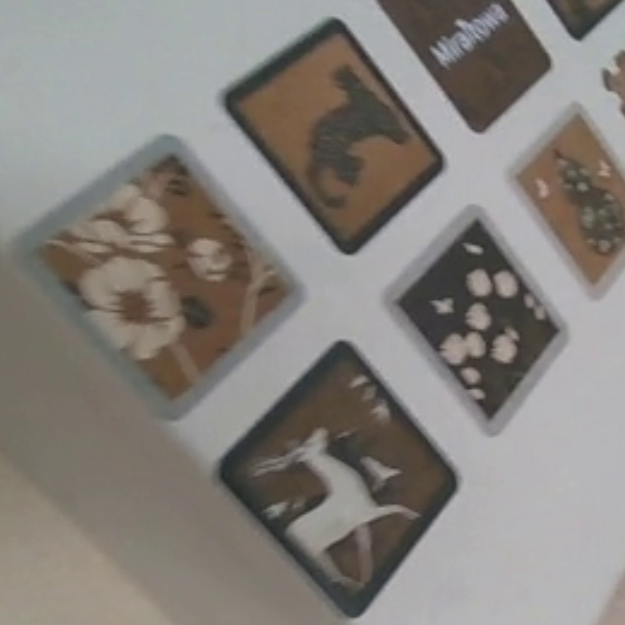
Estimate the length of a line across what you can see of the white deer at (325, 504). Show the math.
True span ≈ 1.9 cm
Opposite edges: (290, 545), (356, 471)
Span in the image = √((356 − 290)² + (545 − 471)²) = 99 px
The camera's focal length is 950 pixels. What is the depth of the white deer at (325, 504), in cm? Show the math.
Distance = focal length × true span / span in the image = 950 × 1.9 / 99 = 18.2 cm
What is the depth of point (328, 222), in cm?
18.3
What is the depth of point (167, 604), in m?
0.231
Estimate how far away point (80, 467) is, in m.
0.195
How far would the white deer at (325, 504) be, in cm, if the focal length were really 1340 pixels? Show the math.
Distance = focal length × true span / span in the image = 1340 × 1.9 / 99 = 25.7 cm
